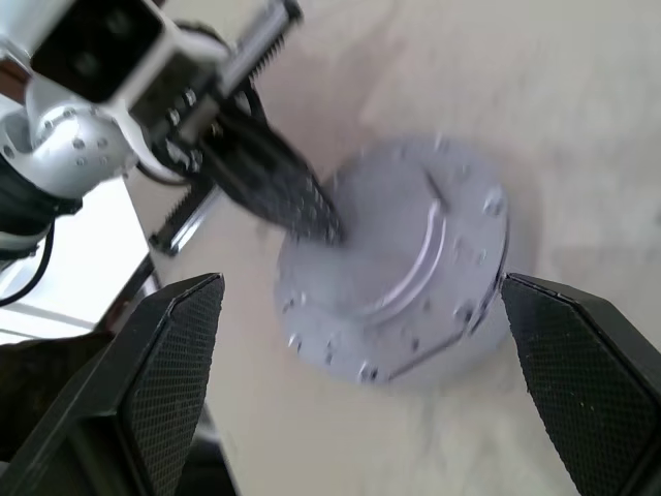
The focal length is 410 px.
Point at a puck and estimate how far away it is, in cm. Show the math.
Position in the image: (403, 268)
Endpoints: (390, 382), (393, 140)
Apparent size = √((393 - 390)² + (382 - 140)²) = 242 px
Actual size ≈ 9.1 cm
Depth = focal length · actual size / apparent size = 410 · 9.1 / 242 = 15.4 cm
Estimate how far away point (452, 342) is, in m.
0.13
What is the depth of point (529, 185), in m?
0.15
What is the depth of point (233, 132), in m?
0.16
